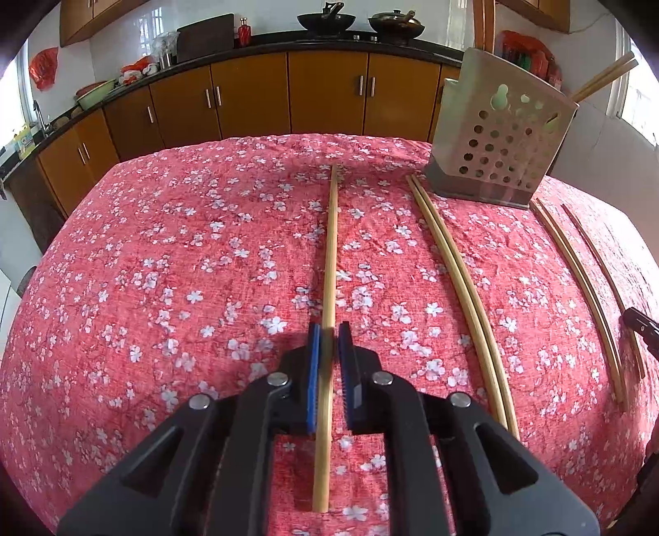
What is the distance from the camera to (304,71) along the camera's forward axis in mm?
892

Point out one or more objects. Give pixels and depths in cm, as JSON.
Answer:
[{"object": "perforated metal utensil holder", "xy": [500, 139], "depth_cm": 15.7}, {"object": "red floral tablecloth", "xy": [185, 247], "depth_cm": 16.4}]

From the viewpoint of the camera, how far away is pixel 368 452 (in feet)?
0.293

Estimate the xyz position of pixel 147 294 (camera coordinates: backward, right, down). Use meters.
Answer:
(-0.138, -0.121, 0.017)

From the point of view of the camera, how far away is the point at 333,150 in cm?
25.5

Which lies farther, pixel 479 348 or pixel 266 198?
pixel 266 198

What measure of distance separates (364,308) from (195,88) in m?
1.338

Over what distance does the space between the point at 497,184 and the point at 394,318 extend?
0.177m

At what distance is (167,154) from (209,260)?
0.238 meters

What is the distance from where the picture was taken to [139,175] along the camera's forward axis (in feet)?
0.786

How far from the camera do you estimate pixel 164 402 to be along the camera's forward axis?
0.096 meters

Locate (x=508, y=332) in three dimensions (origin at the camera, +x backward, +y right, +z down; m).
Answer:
(-0.125, 0.112, 0.040)

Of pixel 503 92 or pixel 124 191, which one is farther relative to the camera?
pixel 124 191

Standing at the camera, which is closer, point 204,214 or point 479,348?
point 479,348

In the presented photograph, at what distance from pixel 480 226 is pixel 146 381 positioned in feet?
0.861

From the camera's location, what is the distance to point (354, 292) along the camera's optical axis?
0.470 ft

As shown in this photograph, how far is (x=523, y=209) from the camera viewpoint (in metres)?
0.212
